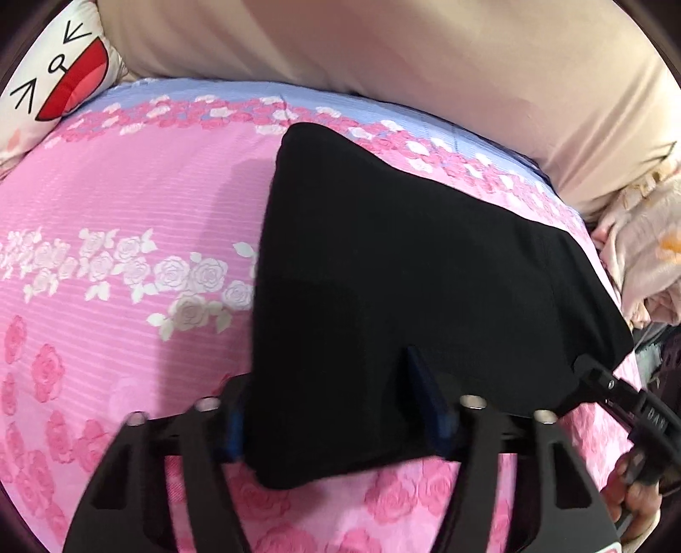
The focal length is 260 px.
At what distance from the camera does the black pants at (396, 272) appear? 5.9 inches
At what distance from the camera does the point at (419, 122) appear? 15.3 inches
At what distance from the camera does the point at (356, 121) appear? 13.2 inches
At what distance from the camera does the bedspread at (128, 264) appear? 5.3 inches
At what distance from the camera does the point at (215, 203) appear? 7.1 inches
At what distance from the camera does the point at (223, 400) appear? 3.2 inches
